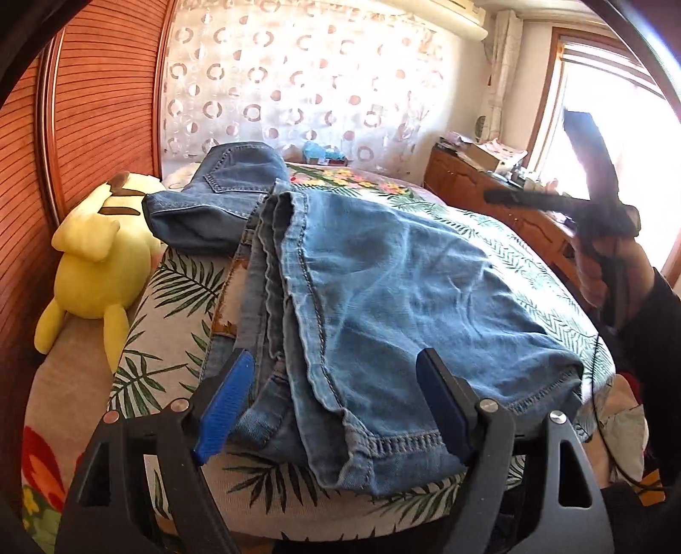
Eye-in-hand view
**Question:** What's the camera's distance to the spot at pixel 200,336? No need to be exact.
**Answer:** It's roughly 7 in from the lens.

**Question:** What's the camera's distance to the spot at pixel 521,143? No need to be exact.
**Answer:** It's roughly 55 in from the lens.

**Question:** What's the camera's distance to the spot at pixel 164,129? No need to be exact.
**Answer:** It's roughly 55 in from the lens.

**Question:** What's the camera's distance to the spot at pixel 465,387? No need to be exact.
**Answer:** It's roughly 3 in from the lens.

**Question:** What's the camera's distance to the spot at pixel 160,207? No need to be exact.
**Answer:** It's roughly 7 in from the lens.

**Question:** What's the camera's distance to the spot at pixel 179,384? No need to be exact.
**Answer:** It's roughly 6 in from the lens.

